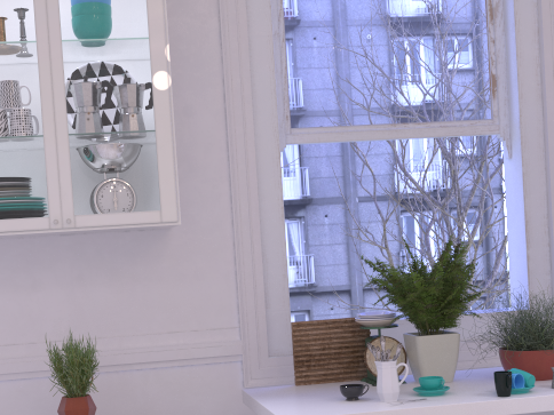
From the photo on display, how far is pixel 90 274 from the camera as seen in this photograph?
3.88 metres

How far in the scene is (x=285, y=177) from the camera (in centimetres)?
748

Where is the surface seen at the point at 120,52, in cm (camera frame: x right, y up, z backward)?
(-54, 54, -356)

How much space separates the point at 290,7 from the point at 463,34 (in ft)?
2.45

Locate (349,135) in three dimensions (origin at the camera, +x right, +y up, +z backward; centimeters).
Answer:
(30, 29, -425)

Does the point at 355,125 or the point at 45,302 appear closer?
the point at 45,302

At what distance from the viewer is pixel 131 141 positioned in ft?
11.6

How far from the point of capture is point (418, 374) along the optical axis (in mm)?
3569

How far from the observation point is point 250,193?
158 inches

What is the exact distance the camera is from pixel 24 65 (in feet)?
11.5

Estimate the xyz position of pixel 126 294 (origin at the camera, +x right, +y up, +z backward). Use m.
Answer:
(-0.58, -0.34, -3.91)

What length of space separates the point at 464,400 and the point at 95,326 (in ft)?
4.88

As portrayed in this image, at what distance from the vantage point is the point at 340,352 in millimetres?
3749

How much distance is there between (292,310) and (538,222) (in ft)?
11.0

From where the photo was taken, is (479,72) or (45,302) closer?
(45,302)

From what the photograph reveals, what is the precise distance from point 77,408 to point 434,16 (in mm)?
2231

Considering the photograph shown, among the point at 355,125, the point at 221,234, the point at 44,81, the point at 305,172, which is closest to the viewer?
the point at 44,81

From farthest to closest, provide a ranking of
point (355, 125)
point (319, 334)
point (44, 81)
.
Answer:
1. point (355, 125)
2. point (319, 334)
3. point (44, 81)

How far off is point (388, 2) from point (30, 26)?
1.56 metres

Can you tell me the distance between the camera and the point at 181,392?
12.9 feet

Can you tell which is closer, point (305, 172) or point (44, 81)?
point (44, 81)

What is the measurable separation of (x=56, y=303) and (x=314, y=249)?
381 centimetres

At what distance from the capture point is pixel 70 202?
3496mm
